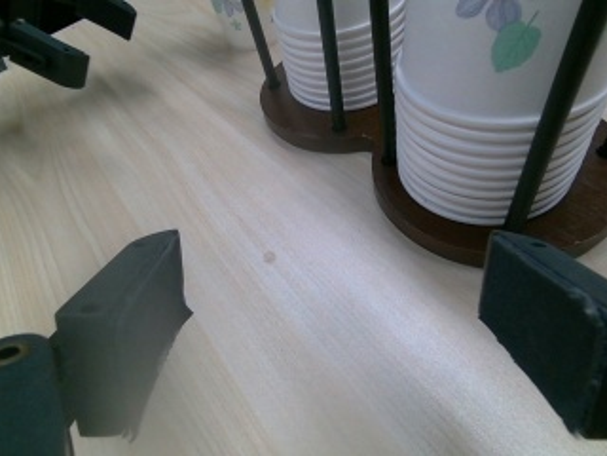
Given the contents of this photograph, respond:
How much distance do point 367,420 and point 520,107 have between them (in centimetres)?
11.3

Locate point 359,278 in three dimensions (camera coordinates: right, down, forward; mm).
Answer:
(24, 21, 176)

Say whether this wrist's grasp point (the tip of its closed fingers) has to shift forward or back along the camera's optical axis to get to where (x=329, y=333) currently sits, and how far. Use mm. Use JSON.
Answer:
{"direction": "forward", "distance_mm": 51}

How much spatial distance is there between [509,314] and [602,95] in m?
0.088

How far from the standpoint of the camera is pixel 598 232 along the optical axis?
0.156 m

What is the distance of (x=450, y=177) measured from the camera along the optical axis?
0.505ft

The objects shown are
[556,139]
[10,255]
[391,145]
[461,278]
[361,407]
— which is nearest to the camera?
[556,139]

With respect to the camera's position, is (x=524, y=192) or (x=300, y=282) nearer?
(x=524, y=192)

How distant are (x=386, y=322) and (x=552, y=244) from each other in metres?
0.069

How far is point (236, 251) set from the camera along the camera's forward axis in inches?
7.80

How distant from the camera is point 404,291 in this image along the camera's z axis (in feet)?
0.551

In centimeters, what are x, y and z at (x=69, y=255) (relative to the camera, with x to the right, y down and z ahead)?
(-12.7, 1.5, 21.9)

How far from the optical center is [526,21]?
10.8 centimetres

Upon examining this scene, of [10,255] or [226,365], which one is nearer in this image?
[226,365]

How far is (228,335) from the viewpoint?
172 millimetres

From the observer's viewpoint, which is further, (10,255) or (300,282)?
(10,255)

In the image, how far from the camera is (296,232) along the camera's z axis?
19.8 centimetres

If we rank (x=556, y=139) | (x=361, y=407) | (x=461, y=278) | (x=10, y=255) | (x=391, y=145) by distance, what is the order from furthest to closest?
(x=10, y=255) → (x=391, y=145) → (x=461, y=278) → (x=361, y=407) → (x=556, y=139)

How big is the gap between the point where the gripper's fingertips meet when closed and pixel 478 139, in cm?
6.6

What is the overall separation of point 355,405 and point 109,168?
0.210 meters

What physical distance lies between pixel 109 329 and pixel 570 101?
12.1cm

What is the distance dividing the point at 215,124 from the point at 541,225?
7.67 inches

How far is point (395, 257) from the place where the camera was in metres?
0.179

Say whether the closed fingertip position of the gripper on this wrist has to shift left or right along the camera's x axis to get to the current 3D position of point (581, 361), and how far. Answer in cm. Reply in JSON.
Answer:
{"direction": "right", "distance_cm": 3.9}

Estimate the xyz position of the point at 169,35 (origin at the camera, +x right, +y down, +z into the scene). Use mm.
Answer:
(-120, -173, 365)

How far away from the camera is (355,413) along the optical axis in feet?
0.471

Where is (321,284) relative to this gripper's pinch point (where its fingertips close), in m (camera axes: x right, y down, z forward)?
(0.001, 0.018, 0.065)
